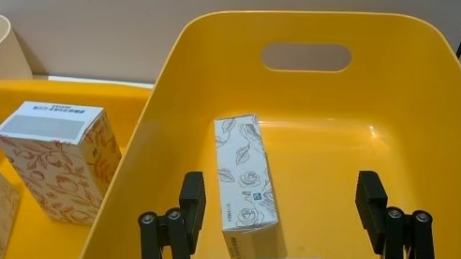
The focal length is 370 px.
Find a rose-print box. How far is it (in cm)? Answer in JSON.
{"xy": [244, 184], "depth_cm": 24.3}
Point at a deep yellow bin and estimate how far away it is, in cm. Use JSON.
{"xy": [426, 119], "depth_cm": 29.1}
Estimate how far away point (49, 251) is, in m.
0.281
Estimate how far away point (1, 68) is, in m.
0.368
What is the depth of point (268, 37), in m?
0.319
